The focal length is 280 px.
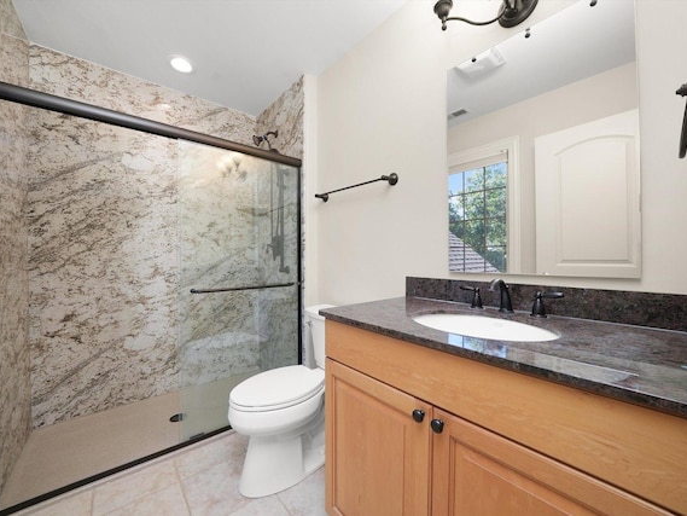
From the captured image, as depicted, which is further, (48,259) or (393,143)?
(48,259)

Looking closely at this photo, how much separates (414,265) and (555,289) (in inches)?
23.7

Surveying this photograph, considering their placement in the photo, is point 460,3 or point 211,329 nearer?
point 460,3

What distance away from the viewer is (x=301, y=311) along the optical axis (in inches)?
84.8

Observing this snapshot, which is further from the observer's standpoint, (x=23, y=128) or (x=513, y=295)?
(x=23, y=128)

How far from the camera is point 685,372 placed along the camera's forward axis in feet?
1.69

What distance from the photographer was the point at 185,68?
6.57ft

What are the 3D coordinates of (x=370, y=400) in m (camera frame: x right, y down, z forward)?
(0.09, 0.47, 0.93)

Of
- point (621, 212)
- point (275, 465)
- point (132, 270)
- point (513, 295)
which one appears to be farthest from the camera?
point (132, 270)

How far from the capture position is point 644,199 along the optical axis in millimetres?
872

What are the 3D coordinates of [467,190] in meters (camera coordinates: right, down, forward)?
(0.56, -0.30, 1.26)

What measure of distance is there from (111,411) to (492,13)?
3242mm

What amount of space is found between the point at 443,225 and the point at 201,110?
7.50 ft

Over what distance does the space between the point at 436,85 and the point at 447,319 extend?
3.64ft

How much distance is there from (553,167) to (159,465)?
7.66 feet

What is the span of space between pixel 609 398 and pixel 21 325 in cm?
261

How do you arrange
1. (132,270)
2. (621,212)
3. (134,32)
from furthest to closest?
1. (132,270)
2. (134,32)
3. (621,212)

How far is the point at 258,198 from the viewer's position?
2.02 m

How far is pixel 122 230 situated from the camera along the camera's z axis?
209 cm

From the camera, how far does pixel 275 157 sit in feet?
6.52

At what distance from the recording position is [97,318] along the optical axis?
2.01 m

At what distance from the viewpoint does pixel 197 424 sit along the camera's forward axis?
1735mm

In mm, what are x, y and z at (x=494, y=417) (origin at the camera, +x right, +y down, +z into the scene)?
(341, 361, 635)
